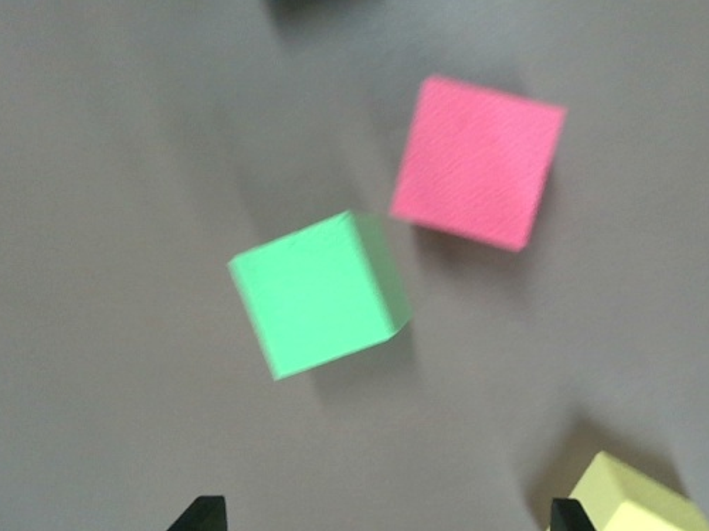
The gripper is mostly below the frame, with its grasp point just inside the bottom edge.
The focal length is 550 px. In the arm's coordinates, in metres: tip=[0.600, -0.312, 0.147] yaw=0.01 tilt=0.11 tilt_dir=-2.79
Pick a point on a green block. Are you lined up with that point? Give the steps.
Green block: at (319, 292)
Going straight down, the gripper lands at: (432, 397)
Gap right in the image ≈ -0.044 m
Gap up in the image ≈ 0.065 m
Image right, in the arm's axes = (cos(yaw), sin(yaw)) = (cos(0.01), sin(0.01)) = (1.000, 0.010)
Image up, in the arm's axes = (-sin(yaw), cos(yaw)) = (-0.010, 1.000)
Move = gap right * image right + gap up * image up = -0.044 * (1.000, 0.010) + 0.065 * (-0.010, 1.000) = (-0.045, 0.065) m
New position = tip + move = (0.600, -0.312) + (-0.045, 0.065) = (0.555, -0.247) m
Distance to move = sqrt((-0.045)^2 + 0.065^2) = 0.079 m
Lined up (within 0.02 m)? 0.079 >= 0.02, so no
